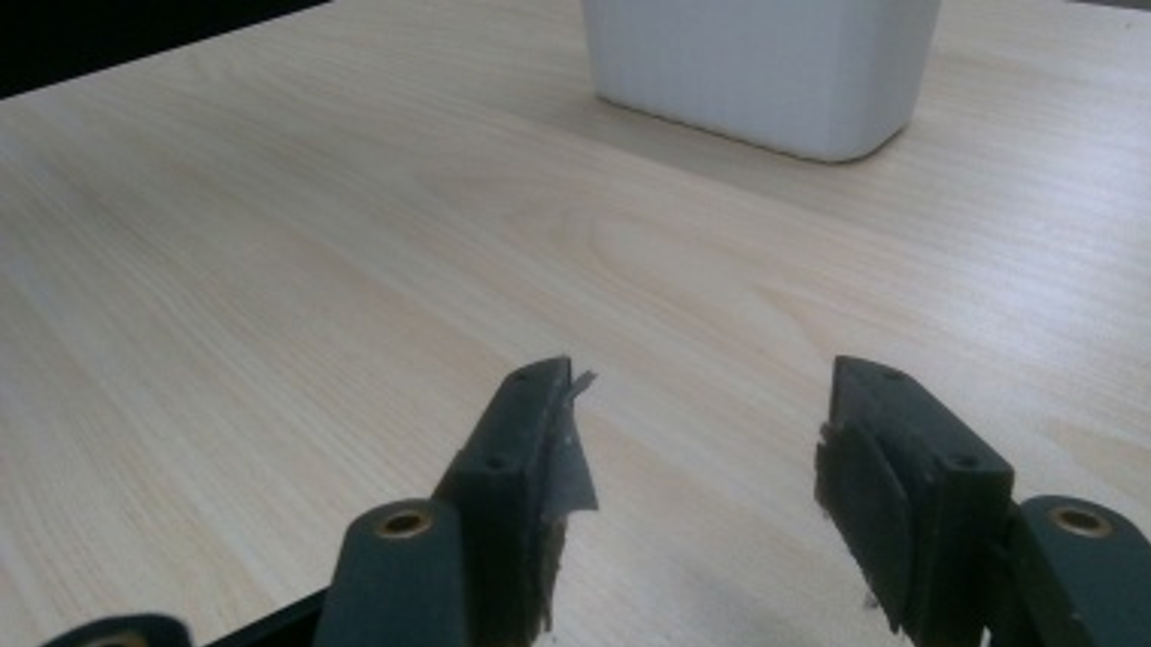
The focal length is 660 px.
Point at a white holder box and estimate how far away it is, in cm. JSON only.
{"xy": [788, 74], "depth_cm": 24.1}
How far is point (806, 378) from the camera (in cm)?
17.8
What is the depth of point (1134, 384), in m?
0.170
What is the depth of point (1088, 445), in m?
0.157
